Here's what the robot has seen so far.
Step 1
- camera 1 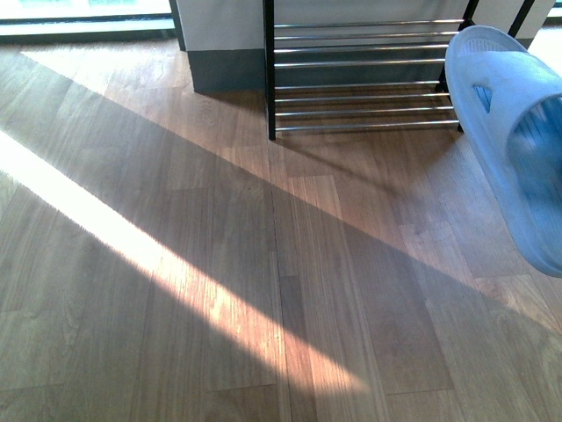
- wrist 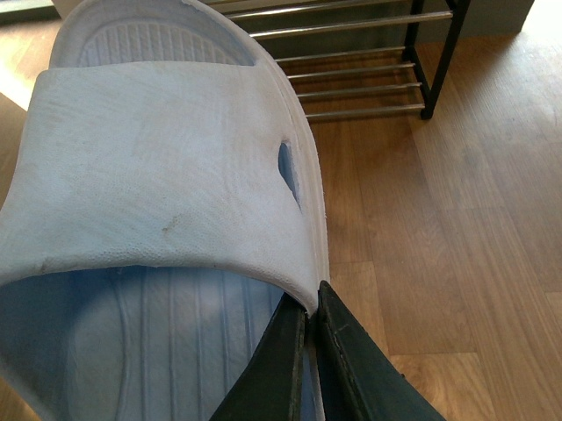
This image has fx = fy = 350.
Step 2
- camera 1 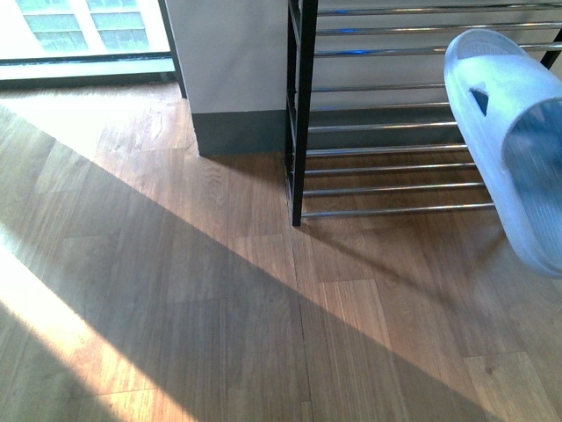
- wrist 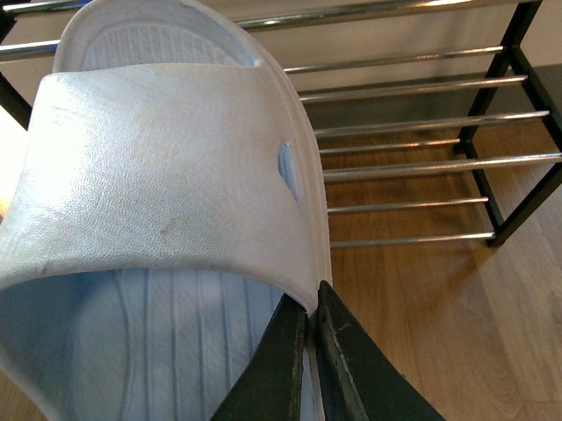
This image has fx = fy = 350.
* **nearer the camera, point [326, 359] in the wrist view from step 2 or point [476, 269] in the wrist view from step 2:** point [326, 359] in the wrist view from step 2
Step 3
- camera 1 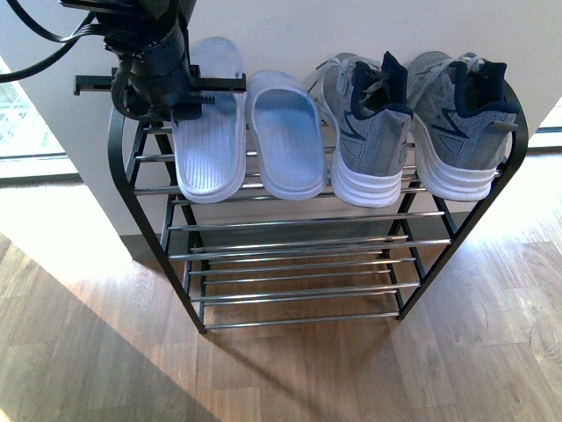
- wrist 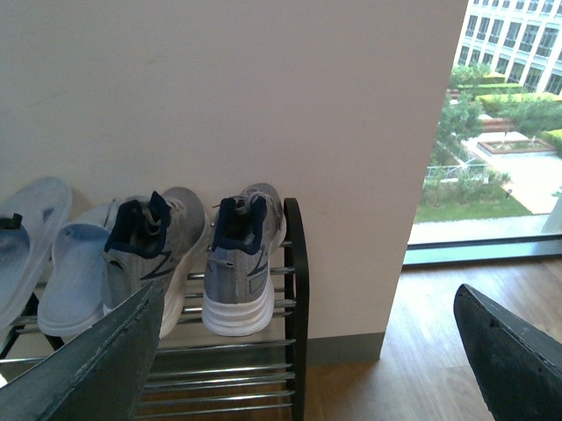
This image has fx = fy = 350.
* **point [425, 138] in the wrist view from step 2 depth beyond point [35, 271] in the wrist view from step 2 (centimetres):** 56.4
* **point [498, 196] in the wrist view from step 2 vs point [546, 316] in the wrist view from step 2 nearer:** point [546, 316] in the wrist view from step 2
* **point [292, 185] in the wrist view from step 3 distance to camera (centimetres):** 61.4
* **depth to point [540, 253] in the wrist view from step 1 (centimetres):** 49.8
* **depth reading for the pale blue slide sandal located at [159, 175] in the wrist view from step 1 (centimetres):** 8.1
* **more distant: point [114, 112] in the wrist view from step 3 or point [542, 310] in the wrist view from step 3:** point [542, 310] in the wrist view from step 3
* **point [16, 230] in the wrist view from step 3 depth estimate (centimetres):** 45.7
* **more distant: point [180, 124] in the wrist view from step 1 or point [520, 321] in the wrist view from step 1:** point [520, 321] in the wrist view from step 1
